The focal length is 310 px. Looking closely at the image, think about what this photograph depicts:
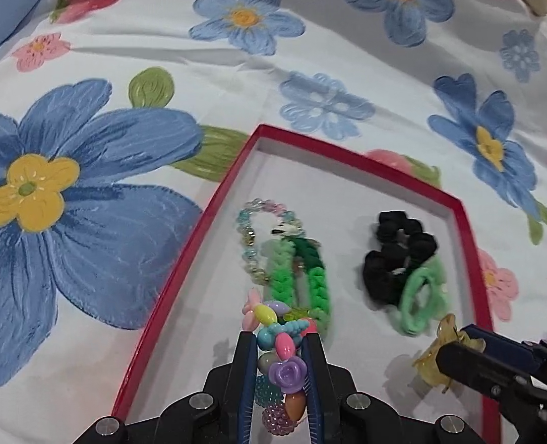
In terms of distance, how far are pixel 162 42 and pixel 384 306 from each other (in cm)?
36.2

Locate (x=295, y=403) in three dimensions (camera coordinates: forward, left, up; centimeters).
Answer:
(9.4, -0.8, -6.2)

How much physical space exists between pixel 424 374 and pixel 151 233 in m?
0.186

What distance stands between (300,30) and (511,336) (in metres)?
0.426

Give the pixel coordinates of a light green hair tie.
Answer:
(420, 299)

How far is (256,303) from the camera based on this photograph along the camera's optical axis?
5.07 inches

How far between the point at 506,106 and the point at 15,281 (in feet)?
2.297

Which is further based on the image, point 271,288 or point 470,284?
point 470,284

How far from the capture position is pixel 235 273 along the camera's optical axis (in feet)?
0.623

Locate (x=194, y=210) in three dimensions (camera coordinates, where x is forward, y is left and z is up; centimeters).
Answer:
(20.7, 5.3, 0.9)

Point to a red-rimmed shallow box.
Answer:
(187, 260)

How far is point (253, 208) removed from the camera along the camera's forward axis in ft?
0.752

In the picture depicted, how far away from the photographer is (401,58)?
390 millimetres

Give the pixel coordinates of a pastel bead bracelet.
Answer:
(292, 269)

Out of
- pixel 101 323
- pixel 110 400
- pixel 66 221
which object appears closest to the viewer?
pixel 110 400

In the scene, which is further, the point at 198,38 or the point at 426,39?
the point at 426,39

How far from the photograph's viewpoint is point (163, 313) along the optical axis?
144mm

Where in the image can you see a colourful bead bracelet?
(277, 361)

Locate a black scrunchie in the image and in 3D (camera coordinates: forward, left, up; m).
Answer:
(399, 249), at (0.208, -0.089, -0.018)

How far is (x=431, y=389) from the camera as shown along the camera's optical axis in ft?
0.534

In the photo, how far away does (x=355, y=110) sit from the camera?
34.5 cm

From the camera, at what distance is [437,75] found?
1.322 feet
